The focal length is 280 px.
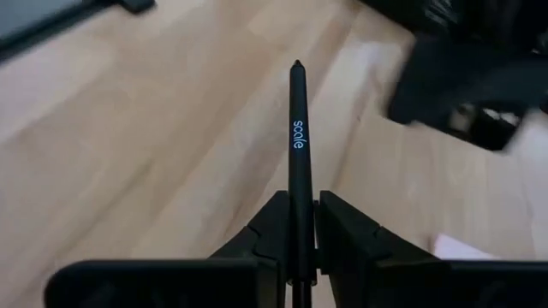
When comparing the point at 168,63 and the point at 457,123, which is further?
the point at 168,63

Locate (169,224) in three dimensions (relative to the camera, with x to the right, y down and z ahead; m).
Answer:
(-0.060, 0.040, 0.158)

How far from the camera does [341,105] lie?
25.5 centimetres

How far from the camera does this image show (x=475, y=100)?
0.12 meters

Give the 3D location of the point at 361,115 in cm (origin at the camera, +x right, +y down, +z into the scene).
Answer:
(8.1, -3.7, 25.7)

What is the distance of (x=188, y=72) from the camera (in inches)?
8.61

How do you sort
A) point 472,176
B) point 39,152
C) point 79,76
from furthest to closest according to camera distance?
point 472,176 → point 79,76 → point 39,152

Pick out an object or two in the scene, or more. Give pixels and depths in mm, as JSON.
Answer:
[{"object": "black pen", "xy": [298, 146], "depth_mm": 123}]

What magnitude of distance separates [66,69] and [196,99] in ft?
0.29

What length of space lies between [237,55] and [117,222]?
0.17 metres

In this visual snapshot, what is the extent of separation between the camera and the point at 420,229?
21.3 cm

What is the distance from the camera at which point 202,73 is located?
8.76 inches

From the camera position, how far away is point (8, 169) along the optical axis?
147 millimetres

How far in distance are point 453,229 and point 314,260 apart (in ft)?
0.62

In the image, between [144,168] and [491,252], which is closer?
[144,168]

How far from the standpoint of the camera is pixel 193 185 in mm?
174

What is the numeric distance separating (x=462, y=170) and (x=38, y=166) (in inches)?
13.06

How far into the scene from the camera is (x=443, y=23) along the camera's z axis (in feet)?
1.20
